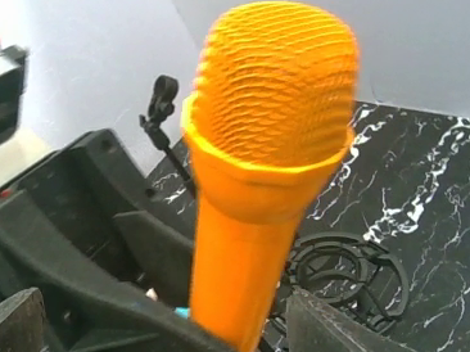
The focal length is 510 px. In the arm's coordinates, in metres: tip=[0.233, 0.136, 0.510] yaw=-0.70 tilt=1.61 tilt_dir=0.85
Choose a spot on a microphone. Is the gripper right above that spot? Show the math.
Microphone: at (258, 179)
Where the gripper would land: below the image
Offset right in the image ≈ 0.039 m
Offset up in the image ≈ 0.016 m
Image right, in the arm's axes = (cos(yaw), sin(yaw)) = (cos(-0.70), sin(-0.70)) = (0.765, -0.644)
Image up, in the arm's axes = (-sin(yaw), cos(yaw)) = (0.644, 0.765)
Move = offset right · image right + offset up · image up = 0.039 · (0.765, -0.644) + 0.016 · (0.644, 0.765) = (0.040, -0.013) m
Goal = tip + move = (0.233, 0.136) + (0.040, -0.013) = (0.273, 0.123) m
Distance to move = √(0.040² + (-0.013)²) = 0.042 m
Lined up (within 0.02 m)? 0.042 ≥ 0.02, so no
